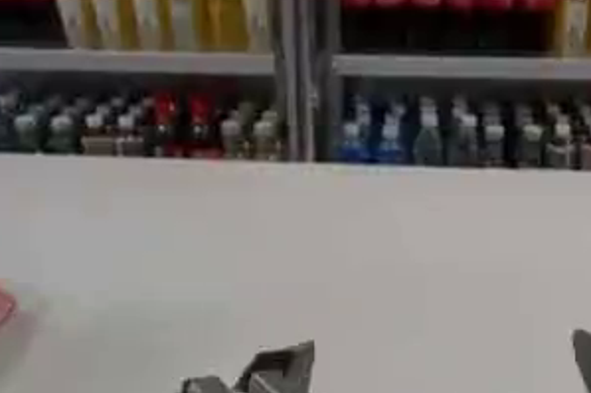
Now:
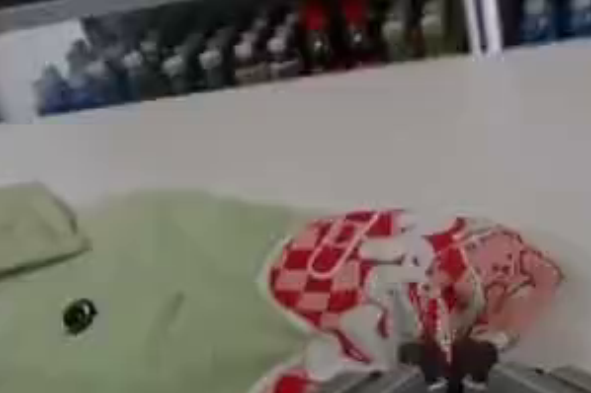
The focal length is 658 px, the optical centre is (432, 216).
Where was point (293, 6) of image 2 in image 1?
[149, 92]
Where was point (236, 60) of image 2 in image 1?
[85, 128]
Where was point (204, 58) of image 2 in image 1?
[55, 121]
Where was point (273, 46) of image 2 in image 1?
[122, 122]
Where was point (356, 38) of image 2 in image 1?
[197, 129]
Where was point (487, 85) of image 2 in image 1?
[202, 184]
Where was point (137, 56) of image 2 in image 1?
out of view
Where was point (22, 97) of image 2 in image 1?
out of view
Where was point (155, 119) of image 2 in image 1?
out of view
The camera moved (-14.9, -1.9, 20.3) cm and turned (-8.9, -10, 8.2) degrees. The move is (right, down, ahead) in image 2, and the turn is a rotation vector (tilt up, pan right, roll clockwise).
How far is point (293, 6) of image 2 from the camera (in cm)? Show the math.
Same point in image 1: (149, 92)
Lens distortion: small
Without the rotation = (149, 92) rotated by (8.9, 10, -8.2) degrees = (248, 27)
Shift in x = 248 - 293 = -45 px
Pixels from centre = 248 - 432 = -184 px
Depth = (focal length * move right - pixels from centre * move ahead) / shift = (658 * (-14.9) - (-184) * 20.3) / (-45) = (-9804.2 - (-3735.2)) / (-45) = -6069 / (-45) = 134.9 cm
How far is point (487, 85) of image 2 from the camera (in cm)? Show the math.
Same point in image 1: (202, 184)
Lens distortion: small
Without the rotation = (202, 184) rotated by (8.9, 10, -8.2) degrees = (313, 108)
Shift in x = 313 - 487 = -174 px
Pixels from centre = 313 - 432 = -119 px
Depth = (focal length * move right - pixels from centre * move ahead) / shift = (658 * (-14.9) - (-119) * 20.3) / (-174) = (-9804.2 - (-2415.7)) / (-174) = -7388.5 / (-174) = 42.5 cm
